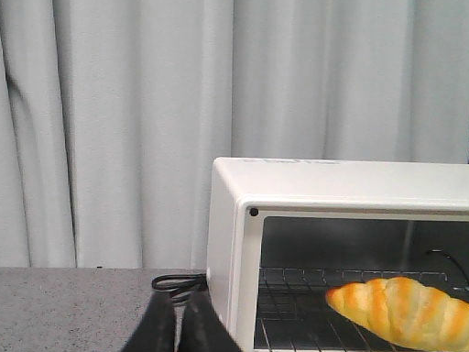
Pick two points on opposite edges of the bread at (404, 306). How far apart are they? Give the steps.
True size ≈ 6.1 cm
Edge pixels: (391, 342), (414, 281)
Apparent size = √((414 − 391)² + (342 − 281)²) = 65 px
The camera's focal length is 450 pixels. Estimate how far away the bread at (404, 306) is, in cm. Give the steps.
Depth = focal length × true size ÷ apparent size = 450 × 6.1 ÷ 65 = 42.2 cm
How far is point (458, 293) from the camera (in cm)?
51.7
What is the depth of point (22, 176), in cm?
69.8
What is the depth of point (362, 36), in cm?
66.0
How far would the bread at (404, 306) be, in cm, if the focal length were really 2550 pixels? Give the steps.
Depth = focal length × true size ÷ apparent size = 2550 × 6.1 ÷ 65 = 239.3 cm
